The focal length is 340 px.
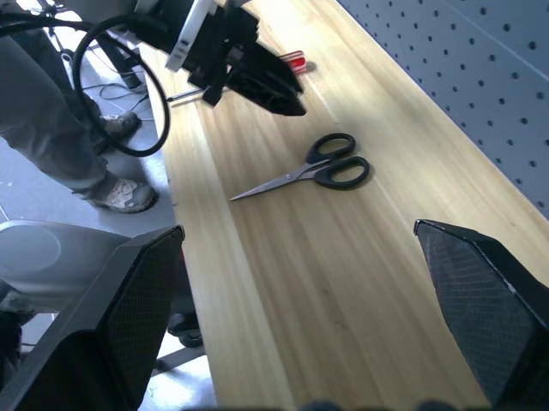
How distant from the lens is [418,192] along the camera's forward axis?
0.30 metres

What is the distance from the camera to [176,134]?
39.0 centimetres

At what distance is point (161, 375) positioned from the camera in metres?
0.89

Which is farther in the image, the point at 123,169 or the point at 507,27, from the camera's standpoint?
the point at 123,169

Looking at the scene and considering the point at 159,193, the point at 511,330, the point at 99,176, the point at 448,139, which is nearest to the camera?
the point at 511,330

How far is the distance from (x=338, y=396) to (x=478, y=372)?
18.6cm

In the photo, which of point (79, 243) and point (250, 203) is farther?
point (79, 243)

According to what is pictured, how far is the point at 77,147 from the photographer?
3.003 feet

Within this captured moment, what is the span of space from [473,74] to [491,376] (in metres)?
0.28

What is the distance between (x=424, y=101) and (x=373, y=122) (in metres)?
0.06

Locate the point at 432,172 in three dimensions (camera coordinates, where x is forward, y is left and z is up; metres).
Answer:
(0.305, -0.146, 0.031)

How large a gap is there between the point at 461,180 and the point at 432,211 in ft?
0.14

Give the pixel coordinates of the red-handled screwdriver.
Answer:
[294,60]

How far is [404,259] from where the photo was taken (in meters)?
0.27

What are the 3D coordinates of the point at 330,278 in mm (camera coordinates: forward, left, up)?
(275, -48, -59)

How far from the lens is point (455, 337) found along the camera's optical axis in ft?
0.28

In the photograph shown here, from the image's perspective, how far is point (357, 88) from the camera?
1.232 feet

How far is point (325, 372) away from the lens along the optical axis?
243 millimetres
